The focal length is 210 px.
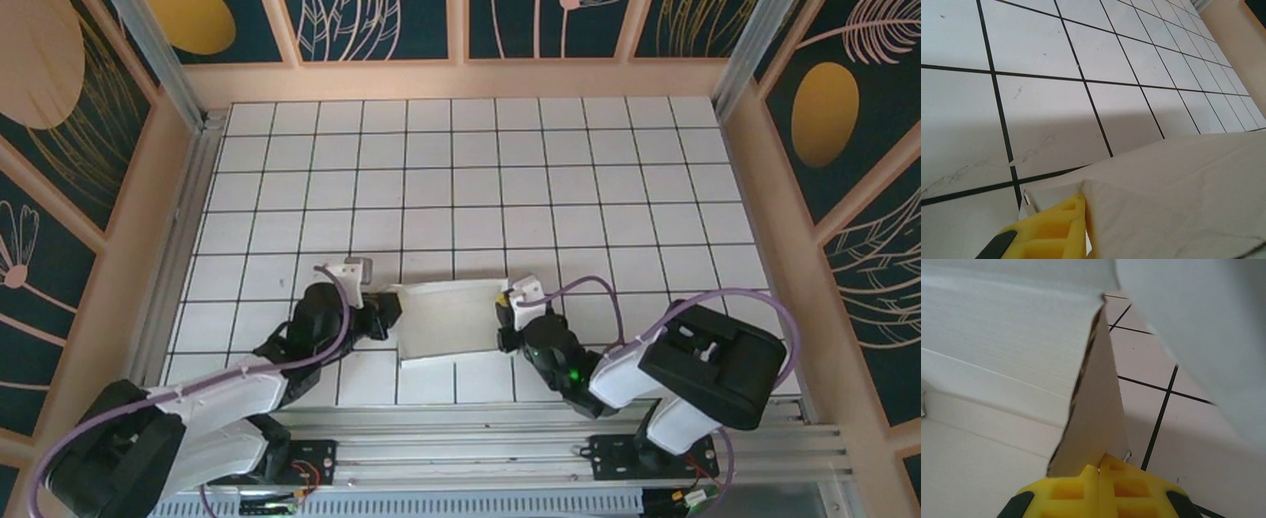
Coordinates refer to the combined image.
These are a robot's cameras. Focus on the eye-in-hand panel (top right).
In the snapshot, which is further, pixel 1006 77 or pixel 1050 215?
pixel 1006 77

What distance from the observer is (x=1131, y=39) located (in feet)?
1.19

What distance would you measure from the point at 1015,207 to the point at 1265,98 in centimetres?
74.4

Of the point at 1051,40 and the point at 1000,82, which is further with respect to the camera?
the point at 1051,40

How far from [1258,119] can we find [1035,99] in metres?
0.61

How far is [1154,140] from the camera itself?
27.2 cm

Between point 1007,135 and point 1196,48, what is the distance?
0.54m

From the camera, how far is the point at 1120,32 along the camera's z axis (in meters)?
0.35

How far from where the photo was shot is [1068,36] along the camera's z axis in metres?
0.27

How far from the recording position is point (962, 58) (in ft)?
0.58

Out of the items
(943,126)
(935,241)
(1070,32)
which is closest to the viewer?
(935,241)

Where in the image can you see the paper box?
(1180, 194)

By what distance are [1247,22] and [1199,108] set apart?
0.48 m

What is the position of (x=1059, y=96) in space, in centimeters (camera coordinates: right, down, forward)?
(-3.4, -3.5, 21.8)

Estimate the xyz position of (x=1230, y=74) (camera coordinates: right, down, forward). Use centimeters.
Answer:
(39.4, -16.1, 60.2)

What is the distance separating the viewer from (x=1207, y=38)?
642mm

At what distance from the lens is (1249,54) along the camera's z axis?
2.108 feet

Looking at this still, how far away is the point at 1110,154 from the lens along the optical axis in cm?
22.1
